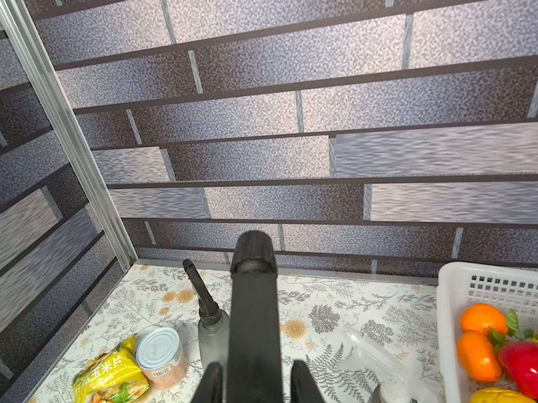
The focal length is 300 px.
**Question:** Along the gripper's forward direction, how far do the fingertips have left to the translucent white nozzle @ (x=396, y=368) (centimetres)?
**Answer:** 13.5 centimetres along the approach axis.

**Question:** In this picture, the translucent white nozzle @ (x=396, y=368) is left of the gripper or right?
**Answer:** My answer: right.

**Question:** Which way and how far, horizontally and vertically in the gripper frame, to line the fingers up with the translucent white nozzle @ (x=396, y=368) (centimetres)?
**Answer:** It's 13.5 centimetres to the right and 17.2 centimetres down in the gripper's frame.

